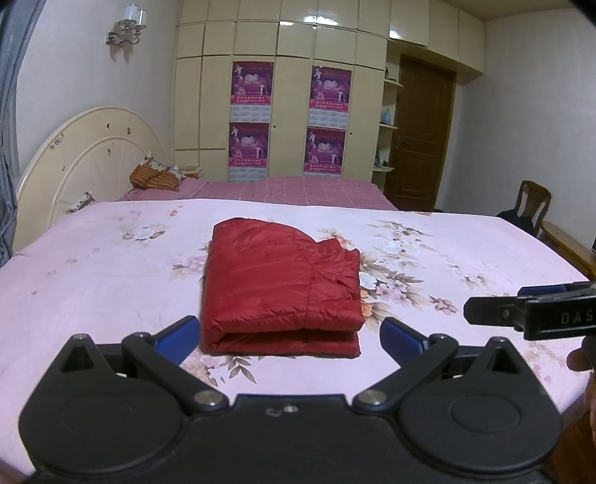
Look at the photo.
The range from the camera to the spot at pixel column 142, row 174 is 1.71 m.
The photo places the spot at pixel column 119, row 48 at a depth of 1.15 m.
The spot at pixel column 254, row 49 has a depth from the camera of 2.05 m.
For the spot at pixel column 217, row 37 versus the spot at pixel column 157, row 38, the deeper object is the spot at pixel column 217, row 37.
The camera sees the spot at pixel column 465, row 207 at a depth of 2.89 m.
In camera coordinates, the spot at pixel column 466, row 198 has a depth of 2.86 m.
The direct distance between the spot at pixel column 119, row 48 and the spot at pixel column 466, row 198 works out to 3.71 m.
